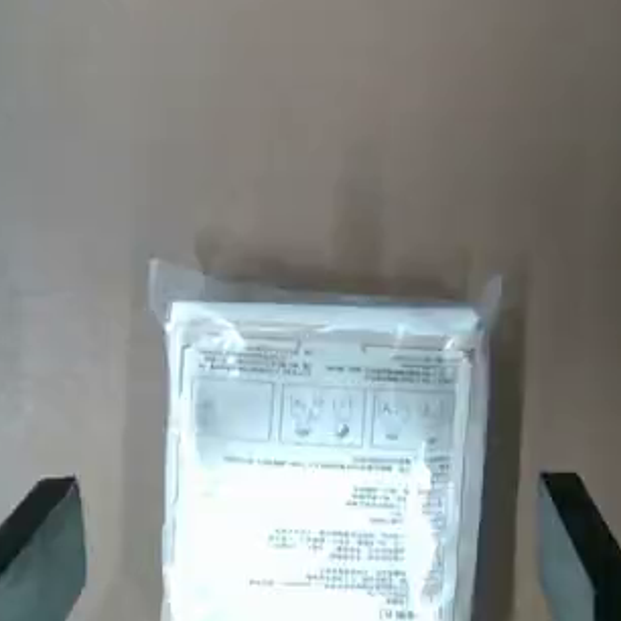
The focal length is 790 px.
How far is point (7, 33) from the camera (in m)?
0.198
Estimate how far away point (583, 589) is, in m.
0.108
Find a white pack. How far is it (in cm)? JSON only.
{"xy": [327, 417], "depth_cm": 18.4}
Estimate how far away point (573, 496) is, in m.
0.126
